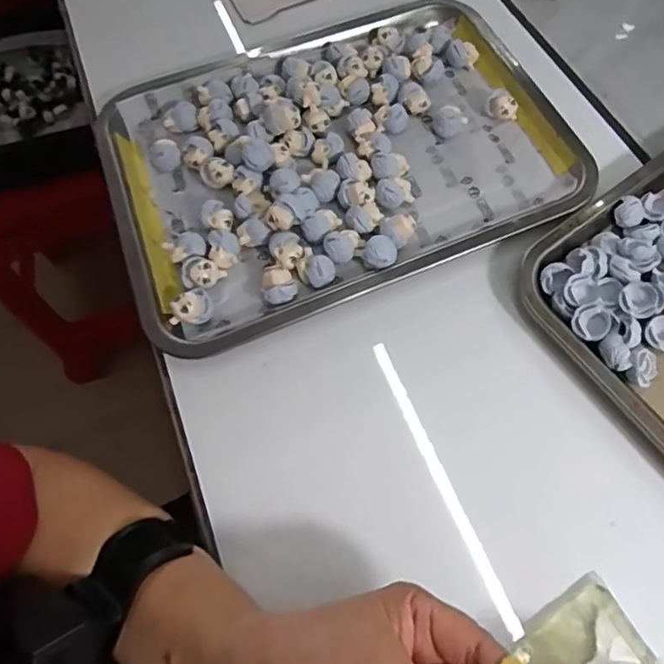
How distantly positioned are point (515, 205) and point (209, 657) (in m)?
0.343

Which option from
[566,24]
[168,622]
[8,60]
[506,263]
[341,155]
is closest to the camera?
[168,622]

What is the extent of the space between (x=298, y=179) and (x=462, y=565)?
0.306 m

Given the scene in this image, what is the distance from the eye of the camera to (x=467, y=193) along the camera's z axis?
417mm

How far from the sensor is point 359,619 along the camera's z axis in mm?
257

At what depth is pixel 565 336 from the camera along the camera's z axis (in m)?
0.344

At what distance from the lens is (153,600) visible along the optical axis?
28.8 cm

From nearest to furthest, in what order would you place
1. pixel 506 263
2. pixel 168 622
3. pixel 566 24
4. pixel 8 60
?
pixel 168 622 → pixel 506 263 → pixel 566 24 → pixel 8 60

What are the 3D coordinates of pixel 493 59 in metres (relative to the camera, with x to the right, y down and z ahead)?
(0.148, -0.250, 0.462)

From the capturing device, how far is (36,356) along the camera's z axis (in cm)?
128.1

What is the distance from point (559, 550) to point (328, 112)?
1.263 ft

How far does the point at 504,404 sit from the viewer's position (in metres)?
0.389

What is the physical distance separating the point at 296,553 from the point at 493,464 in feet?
0.488

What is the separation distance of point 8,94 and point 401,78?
1055 millimetres

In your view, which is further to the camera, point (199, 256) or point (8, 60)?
point (8, 60)

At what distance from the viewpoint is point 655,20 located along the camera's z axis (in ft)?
1.519

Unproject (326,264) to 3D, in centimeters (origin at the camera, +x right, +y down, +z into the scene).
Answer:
(-0.2, -5.1, 39.9)

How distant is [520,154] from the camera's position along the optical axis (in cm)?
42.8

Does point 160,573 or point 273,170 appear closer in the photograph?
point 160,573

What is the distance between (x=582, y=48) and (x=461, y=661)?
500mm

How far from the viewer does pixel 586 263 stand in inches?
13.97

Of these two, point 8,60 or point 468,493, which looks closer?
point 468,493

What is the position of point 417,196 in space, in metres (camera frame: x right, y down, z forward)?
(0.070, -0.110, 0.422)
